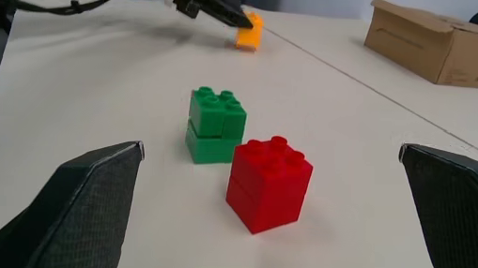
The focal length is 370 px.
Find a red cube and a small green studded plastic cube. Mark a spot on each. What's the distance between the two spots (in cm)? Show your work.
Red cube: pixel (269, 177), depth ~ 18.1 cm
Small green studded plastic cube: pixel (218, 116), depth ~ 23.3 cm
Gap in the image plane ~ 4.3 cm
Depth gap = 23.3 - 18.1 = 5.2 cm
Distance = sqrt(gap in the image plane**2 + depth gap**2) = sqrt(4.3**2 + 5.2**2) = 6.7 cm
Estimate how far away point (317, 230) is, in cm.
20.5
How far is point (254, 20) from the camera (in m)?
0.49
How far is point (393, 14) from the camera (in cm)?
62.0
